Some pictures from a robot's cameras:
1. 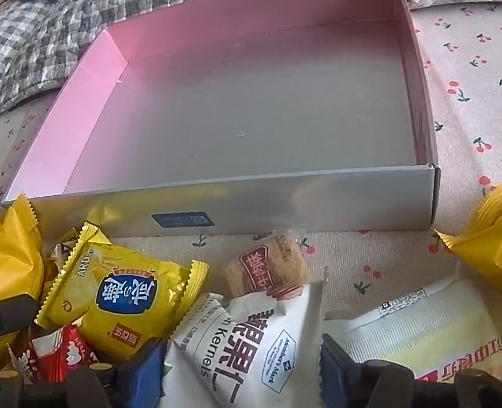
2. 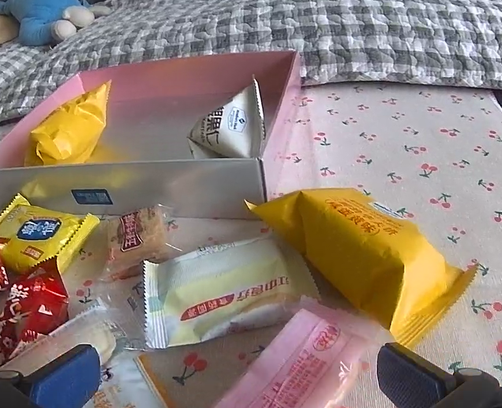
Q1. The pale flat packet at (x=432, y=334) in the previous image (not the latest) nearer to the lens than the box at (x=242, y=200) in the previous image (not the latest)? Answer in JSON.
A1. {"answer": true}

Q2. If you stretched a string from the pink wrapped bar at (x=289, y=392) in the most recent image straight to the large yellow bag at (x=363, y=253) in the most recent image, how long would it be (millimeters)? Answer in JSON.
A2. {"answer_mm": 69}

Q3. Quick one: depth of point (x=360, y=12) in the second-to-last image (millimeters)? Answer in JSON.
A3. {"answer_mm": 304}

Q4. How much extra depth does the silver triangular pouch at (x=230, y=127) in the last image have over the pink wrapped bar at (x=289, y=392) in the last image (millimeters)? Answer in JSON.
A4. {"answer_mm": 124}

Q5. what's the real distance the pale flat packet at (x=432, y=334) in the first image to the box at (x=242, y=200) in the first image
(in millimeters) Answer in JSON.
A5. {"answer_mm": 104}

